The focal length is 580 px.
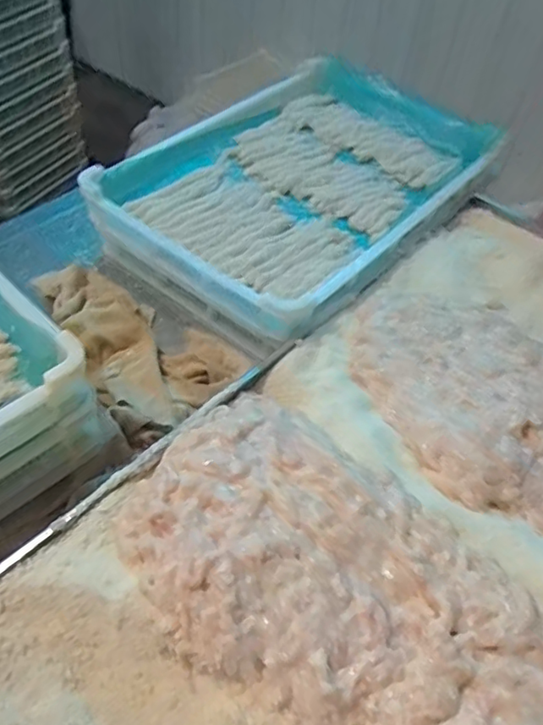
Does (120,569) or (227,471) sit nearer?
(120,569)

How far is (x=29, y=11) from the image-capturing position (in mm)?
1696

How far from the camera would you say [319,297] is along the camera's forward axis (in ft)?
2.389

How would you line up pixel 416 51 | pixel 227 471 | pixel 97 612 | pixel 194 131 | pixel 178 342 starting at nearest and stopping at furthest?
1. pixel 97 612
2. pixel 227 471
3. pixel 178 342
4. pixel 194 131
5. pixel 416 51

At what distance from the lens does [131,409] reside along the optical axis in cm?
67.2

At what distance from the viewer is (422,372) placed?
2.231 feet

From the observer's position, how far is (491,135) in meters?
1.029

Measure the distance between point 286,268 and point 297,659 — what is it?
1.666 ft

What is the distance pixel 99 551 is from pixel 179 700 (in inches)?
5.90

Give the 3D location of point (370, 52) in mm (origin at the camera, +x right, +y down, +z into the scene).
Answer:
(338, -1062, 2183)

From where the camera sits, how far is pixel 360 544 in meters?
0.525

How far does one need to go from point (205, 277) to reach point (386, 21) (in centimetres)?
172.4

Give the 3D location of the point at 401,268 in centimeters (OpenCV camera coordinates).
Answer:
(17.9, -12.7, 84.7)

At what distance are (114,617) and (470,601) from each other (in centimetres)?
31.0

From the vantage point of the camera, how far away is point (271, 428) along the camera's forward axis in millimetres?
618

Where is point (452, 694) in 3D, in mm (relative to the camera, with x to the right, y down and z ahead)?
(141, 260, 439)

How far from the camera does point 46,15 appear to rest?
5.807ft

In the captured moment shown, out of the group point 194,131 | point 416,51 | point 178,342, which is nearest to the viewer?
point 178,342

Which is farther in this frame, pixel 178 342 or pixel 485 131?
pixel 485 131

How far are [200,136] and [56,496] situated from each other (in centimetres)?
64.4

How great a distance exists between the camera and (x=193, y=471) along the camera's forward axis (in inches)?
22.55

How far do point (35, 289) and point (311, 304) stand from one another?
0.425 m

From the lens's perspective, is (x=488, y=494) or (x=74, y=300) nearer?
(x=488, y=494)
